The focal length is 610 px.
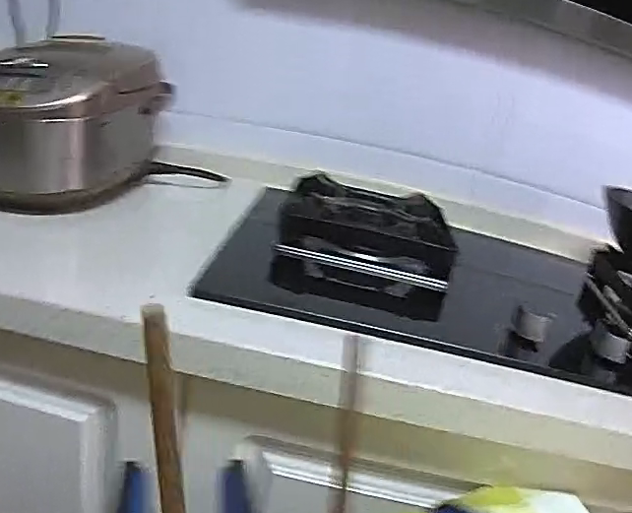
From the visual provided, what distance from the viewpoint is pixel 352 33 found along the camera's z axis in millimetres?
978

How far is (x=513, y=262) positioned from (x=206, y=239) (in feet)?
1.49

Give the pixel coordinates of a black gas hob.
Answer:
(483, 277)

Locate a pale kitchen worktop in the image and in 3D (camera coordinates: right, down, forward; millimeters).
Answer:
(11, 237), at (-342, -28, 629)

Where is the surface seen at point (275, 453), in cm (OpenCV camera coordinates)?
(-3.6, 18.7, 56.1)

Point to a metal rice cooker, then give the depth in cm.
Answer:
[55, 129], 67.5 cm

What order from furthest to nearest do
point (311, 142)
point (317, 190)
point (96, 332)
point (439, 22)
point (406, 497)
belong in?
1. point (311, 142)
2. point (439, 22)
3. point (317, 190)
4. point (406, 497)
5. point (96, 332)

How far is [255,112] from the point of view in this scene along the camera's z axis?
1034 millimetres

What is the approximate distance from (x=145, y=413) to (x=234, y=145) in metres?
0.61

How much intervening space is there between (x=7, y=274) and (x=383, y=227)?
1.384 feet

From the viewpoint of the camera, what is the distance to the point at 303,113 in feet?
3.37

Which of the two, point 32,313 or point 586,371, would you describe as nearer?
point 32,313

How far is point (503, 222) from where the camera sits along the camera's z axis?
102.8cm

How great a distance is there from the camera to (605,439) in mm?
495

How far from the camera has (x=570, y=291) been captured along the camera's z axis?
80.6 centimetres

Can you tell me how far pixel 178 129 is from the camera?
1.05 metres

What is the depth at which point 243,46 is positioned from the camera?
1.00 meters

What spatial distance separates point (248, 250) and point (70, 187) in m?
0.24

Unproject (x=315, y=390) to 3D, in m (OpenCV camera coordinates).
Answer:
(0.001, 0.111, 0.502)

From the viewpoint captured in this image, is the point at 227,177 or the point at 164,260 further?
the point at 227,177
